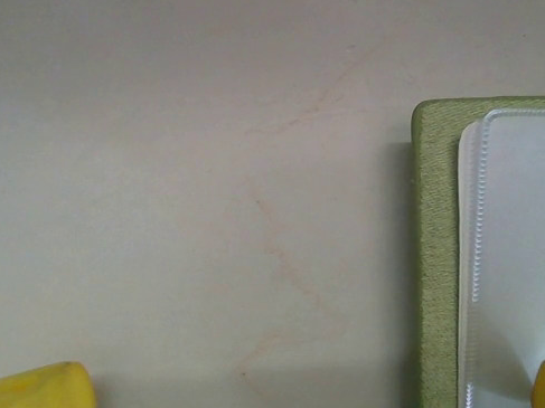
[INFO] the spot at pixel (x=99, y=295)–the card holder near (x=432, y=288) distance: 3.0 inches
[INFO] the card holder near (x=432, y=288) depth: 3.7 inches
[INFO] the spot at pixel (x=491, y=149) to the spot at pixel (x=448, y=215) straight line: 0.7 inches
